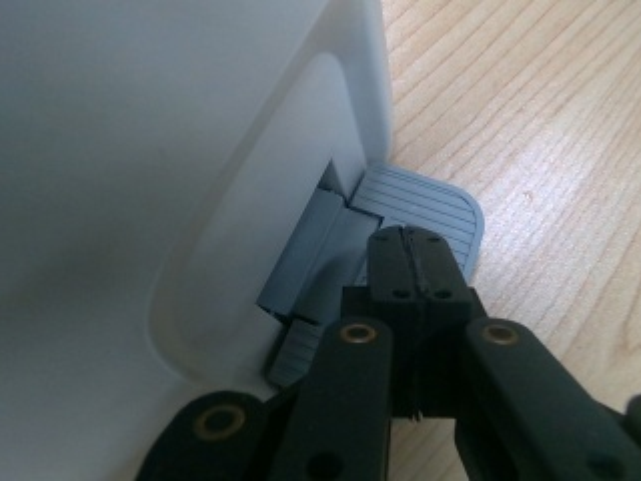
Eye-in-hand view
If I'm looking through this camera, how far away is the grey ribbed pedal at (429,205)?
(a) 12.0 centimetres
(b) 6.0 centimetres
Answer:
(a) 12.0 centimetres
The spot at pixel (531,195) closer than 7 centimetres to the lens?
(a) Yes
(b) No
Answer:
(b) No
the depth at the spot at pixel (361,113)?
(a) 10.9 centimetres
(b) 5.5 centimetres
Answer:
(a) 10.9 centimetres
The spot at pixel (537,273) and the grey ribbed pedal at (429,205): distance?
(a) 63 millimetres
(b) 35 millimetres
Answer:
(b) 35 millimetres
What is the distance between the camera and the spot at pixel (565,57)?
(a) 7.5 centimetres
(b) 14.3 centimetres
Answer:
(b) 14.3 centimetres
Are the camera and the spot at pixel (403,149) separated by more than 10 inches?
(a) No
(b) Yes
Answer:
(a) No
